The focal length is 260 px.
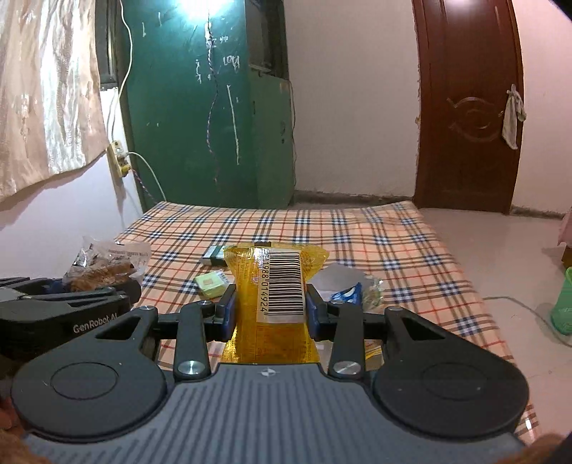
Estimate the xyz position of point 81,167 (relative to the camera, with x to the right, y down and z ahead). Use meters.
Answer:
(-0.716, -0.219, 0.801)

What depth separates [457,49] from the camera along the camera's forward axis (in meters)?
1.111

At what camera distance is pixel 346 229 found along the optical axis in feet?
2.131

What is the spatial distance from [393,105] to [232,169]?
3.818ft

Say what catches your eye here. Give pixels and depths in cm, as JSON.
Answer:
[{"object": "plaid cloth", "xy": [393, 243], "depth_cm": 57.5}]

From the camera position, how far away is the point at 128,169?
1.006 meters

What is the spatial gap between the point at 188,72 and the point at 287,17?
3.087ft

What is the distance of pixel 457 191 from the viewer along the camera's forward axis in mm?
1551

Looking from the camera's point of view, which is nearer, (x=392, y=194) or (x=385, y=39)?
(x=385, y=39)

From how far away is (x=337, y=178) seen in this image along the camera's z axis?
173.8 centimetres

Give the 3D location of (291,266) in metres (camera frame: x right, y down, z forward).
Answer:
(0.011, 0.021, 0.134)

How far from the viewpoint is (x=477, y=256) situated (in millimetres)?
1134

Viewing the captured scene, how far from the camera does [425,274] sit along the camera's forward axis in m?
0.454

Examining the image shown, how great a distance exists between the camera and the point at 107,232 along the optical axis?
98.1cm

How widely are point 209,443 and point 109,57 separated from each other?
1.325 m

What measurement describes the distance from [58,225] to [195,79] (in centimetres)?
73.6

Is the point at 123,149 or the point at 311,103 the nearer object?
the point at 123,149
